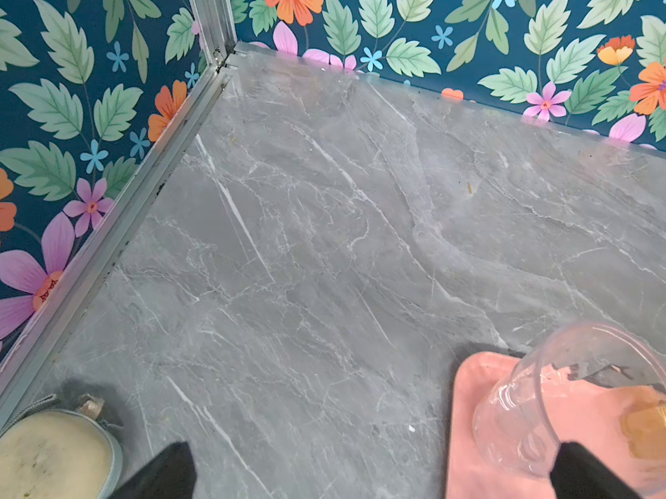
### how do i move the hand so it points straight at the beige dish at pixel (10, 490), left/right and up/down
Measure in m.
Left by 0.221 meters / down by 0.132 meters.

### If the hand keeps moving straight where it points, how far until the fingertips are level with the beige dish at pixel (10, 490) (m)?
0.075 meters.

